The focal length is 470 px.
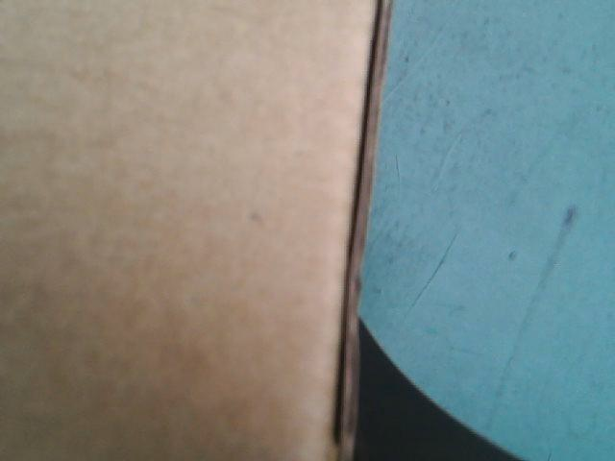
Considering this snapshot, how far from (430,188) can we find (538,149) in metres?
0.06

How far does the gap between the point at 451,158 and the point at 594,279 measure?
0.326 feet

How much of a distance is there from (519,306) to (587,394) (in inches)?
2.29

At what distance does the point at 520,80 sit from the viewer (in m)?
0.26

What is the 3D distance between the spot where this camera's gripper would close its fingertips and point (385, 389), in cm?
4.2

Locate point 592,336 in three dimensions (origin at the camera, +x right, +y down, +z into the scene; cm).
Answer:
(15.2, 6.8, 25.4)

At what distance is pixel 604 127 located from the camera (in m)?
0.26

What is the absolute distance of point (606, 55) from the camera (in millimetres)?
260

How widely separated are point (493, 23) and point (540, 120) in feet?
0.19

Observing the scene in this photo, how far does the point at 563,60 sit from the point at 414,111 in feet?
0.28

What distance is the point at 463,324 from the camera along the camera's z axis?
0.25 m

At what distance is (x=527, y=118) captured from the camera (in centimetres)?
25.8

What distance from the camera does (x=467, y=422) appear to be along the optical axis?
25.1 centimetres

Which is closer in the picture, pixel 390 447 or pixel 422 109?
pixel 390 447

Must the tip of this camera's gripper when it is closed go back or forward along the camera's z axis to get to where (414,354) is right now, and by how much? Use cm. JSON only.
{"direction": "forward", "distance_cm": 12.9}

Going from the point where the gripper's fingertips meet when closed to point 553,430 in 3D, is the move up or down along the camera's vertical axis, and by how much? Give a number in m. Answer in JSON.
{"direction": "down", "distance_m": 0.085}

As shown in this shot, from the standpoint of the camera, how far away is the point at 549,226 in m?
0.26

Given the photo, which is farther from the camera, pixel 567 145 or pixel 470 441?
pixel 567 145

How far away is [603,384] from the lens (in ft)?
0.83

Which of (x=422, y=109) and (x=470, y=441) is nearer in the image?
(x=470, y=441)

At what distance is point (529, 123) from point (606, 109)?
4.3 cm

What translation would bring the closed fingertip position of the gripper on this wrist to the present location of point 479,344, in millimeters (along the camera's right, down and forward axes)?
(90, 40, 130)

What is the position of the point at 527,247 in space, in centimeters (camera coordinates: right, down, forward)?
(11.7, 2.1, 25.5)

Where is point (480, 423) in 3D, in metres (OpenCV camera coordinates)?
(0.091, 0.112, 0.250)

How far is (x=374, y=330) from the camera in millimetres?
251
